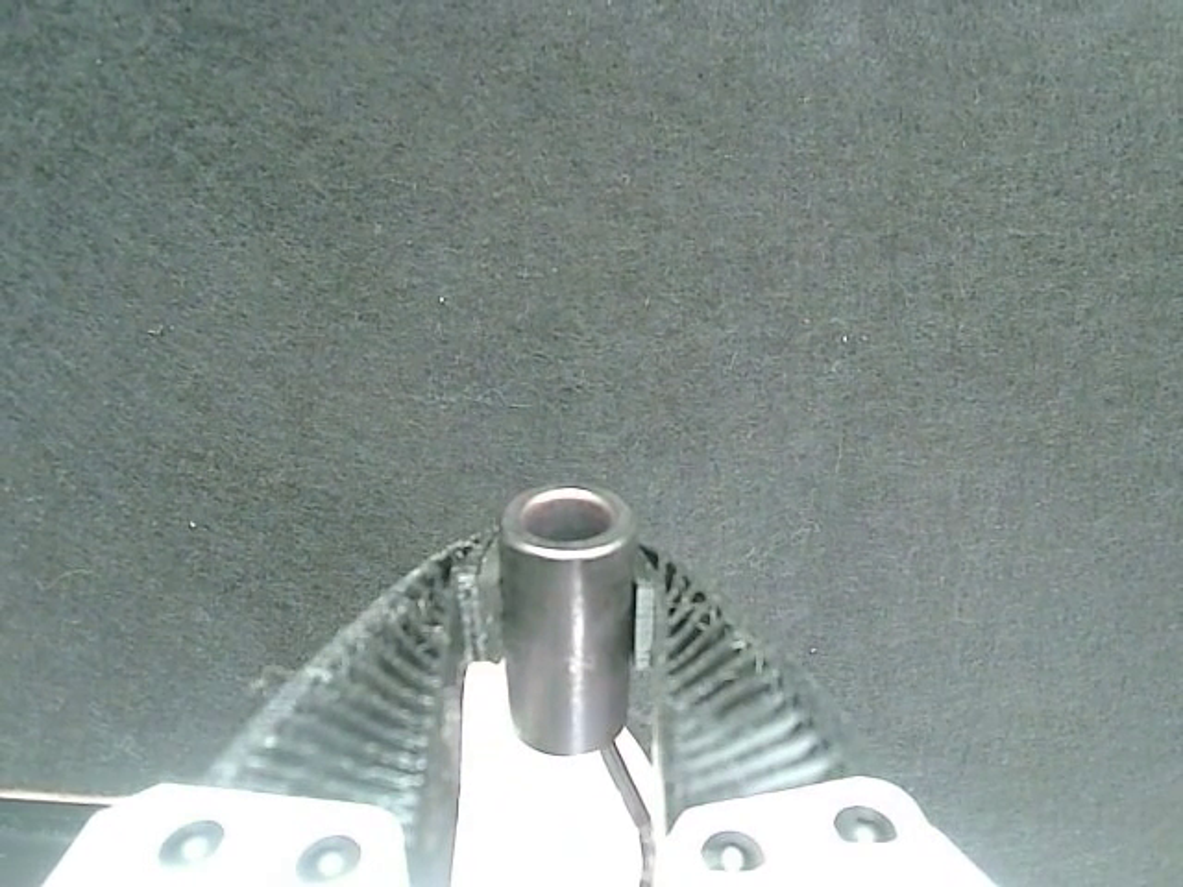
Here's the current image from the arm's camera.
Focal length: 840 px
**Confirm or deny: the held sleeve at (568, 638) is wider than 47 millimeters.**
no

**Compute the real length of the held sleeve at (568, 638). Use mm. Roughly is fine.**
41

